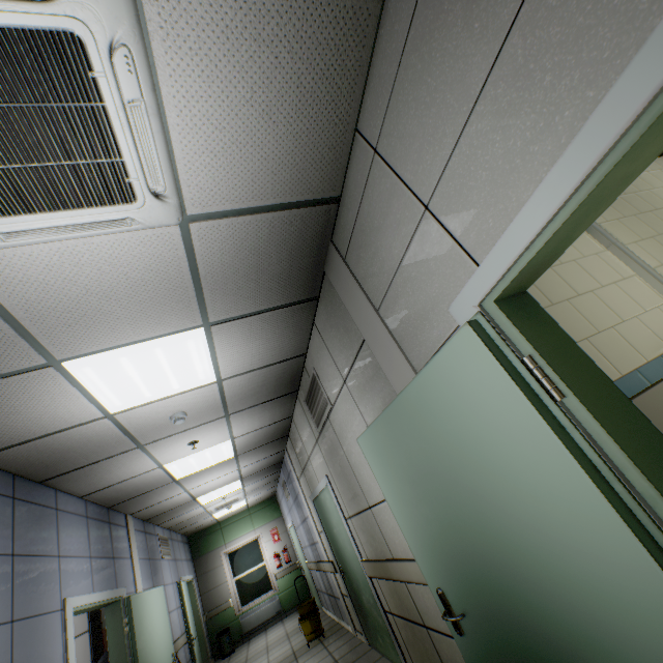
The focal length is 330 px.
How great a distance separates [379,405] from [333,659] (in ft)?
16.9

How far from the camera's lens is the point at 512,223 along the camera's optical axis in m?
1.14

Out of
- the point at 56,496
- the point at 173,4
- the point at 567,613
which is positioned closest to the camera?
the point at 173,4

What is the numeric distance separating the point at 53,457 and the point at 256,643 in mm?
8900

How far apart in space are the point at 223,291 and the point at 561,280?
227 cm

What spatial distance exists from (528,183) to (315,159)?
118 cm

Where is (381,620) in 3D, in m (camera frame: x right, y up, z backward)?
(0.60, -3.45, -3.96)

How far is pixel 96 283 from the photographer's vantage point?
74.9 inches

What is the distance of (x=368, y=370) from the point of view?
2531 millimetres

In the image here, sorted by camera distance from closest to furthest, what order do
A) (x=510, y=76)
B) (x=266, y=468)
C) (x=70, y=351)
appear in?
1. (x=510, y=76)
2. (x=70, y=351)
3. (x=266, y=468)

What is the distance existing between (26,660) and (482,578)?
145 inches

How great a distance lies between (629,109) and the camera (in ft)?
2.63

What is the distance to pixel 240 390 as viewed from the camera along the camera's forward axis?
151 inches

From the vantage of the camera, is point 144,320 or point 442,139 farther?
point 144,320

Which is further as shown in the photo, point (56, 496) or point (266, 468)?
point (266, 468)

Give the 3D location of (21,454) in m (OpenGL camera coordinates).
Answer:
(-2.76, -1.09, -2.95)

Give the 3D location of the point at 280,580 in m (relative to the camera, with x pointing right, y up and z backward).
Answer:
(-1.63, -7.93, -10.55)

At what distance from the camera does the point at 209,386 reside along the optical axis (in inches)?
136

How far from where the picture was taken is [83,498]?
4430mm

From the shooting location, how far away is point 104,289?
196 centimetres

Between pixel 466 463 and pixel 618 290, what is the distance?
165 centimetres

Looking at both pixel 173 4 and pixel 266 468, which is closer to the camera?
pixel 173 4

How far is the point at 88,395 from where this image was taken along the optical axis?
8.89 ft
